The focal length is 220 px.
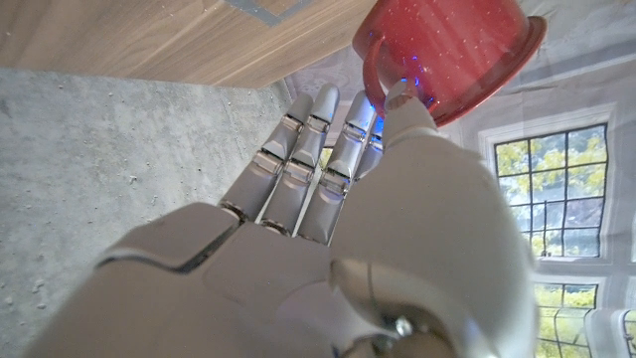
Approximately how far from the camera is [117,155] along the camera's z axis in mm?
307

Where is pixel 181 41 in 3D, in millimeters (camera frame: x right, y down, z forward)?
(-183, -175, 288)

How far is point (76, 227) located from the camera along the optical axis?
26.1cm

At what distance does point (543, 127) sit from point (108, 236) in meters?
0.74

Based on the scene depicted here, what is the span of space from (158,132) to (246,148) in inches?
7.89

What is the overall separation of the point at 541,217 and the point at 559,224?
0.117 ft

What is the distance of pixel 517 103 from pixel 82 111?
0.71 metres

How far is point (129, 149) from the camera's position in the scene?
0.32m

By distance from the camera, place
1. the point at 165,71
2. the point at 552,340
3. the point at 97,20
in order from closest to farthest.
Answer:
the point at 97,20 < the point at 165,71 < the point at 552,340

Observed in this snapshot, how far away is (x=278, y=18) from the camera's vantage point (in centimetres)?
31.1

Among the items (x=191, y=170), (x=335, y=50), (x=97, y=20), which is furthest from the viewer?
(x=335, y=50)

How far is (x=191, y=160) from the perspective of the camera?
1.335 feet

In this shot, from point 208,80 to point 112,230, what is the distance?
294mm

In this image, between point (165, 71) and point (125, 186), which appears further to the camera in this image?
point (165, 71)

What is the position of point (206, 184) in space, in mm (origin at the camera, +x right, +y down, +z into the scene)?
(-224, -4, 428)

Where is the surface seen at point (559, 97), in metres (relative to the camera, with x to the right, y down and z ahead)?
(0.444, -0.153, 0.412)

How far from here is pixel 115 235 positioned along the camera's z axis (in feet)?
0.96

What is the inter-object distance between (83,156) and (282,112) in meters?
0.50

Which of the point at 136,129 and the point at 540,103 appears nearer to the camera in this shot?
the point at 136,129

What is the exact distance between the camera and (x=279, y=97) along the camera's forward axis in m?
0.71

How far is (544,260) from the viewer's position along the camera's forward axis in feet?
1.68

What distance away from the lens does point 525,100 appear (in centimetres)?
43.2
